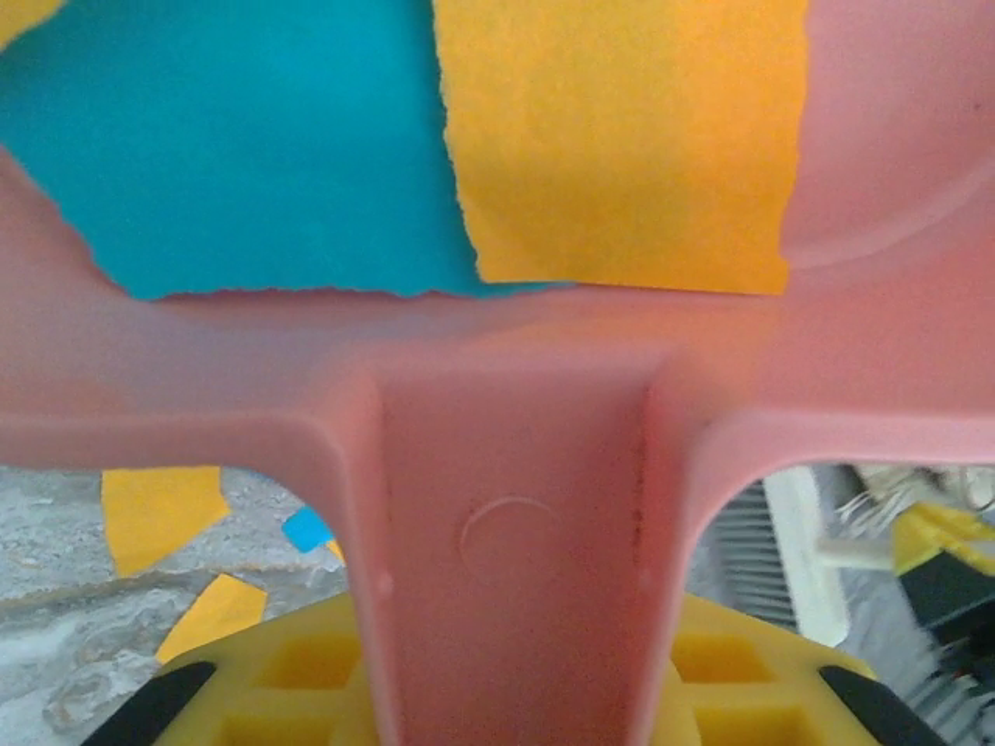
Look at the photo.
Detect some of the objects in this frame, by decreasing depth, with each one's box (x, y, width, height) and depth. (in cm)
- blue paper piece: [283, 507, 51, 46]; 37.4 cm
- orange paper piece: [157, 575, 110, 89]; 34.3 cm
- orange paper piece: [101, 466, 129, 111]; 33.3 cm

